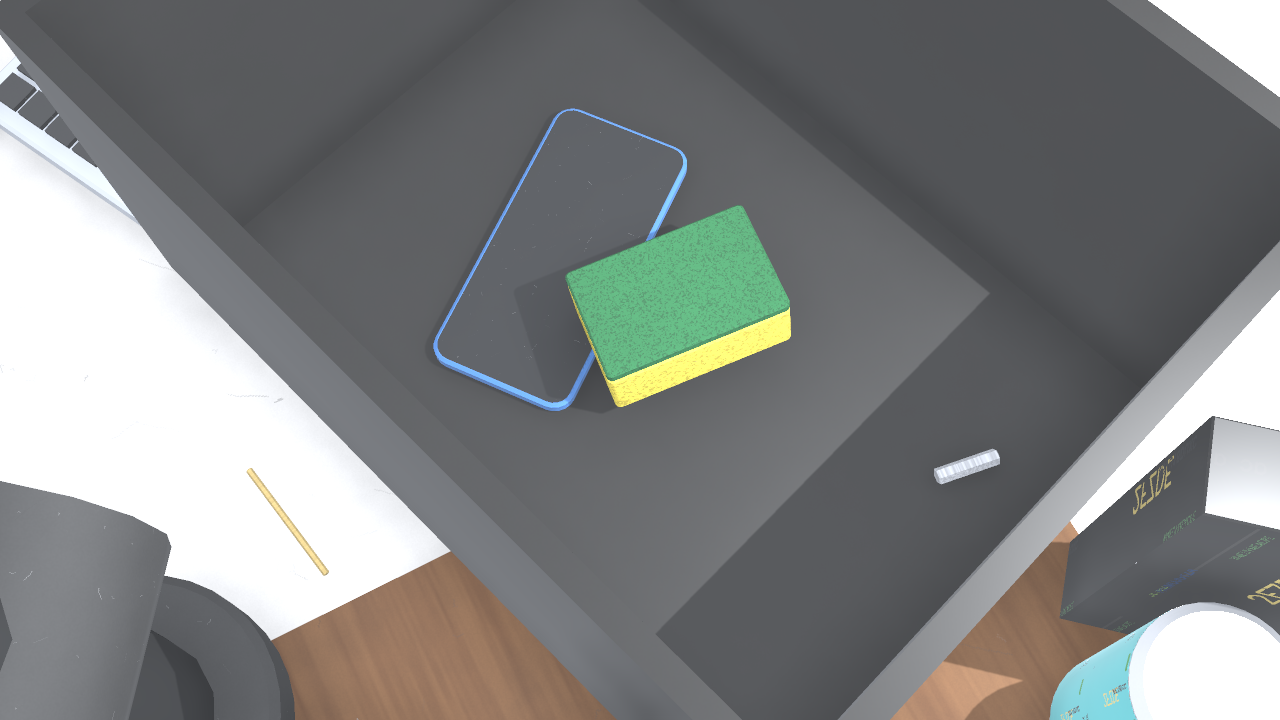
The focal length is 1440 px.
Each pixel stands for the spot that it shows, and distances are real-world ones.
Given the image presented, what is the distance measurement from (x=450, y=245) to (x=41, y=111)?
226 mm

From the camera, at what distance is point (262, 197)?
729 mm

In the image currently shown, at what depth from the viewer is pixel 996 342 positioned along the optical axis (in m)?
0.709

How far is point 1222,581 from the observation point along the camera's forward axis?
21.80 inches

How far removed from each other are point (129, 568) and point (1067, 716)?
386 millimetres

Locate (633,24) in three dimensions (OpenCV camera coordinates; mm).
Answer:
(-4, -181, 777)

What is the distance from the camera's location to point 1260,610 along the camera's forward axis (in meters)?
0.576

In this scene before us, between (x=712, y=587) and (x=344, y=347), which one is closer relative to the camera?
(x=344, y=347)

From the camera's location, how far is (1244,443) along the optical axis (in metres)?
0.500

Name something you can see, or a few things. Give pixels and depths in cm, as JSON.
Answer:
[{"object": "box", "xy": [1185, 535], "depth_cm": 51.5}, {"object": "phone", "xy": [547, 236], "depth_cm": 72.2}]

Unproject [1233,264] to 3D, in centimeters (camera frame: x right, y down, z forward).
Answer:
(23.8, -3.8, 57.7)

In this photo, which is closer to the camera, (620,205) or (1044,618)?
(1044,618)

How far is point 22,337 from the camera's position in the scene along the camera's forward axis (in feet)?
2.360

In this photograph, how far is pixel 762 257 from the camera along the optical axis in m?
0.665

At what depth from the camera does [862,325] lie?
0.713 metres

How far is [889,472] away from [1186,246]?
173 mm

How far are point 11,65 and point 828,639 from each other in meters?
0.514
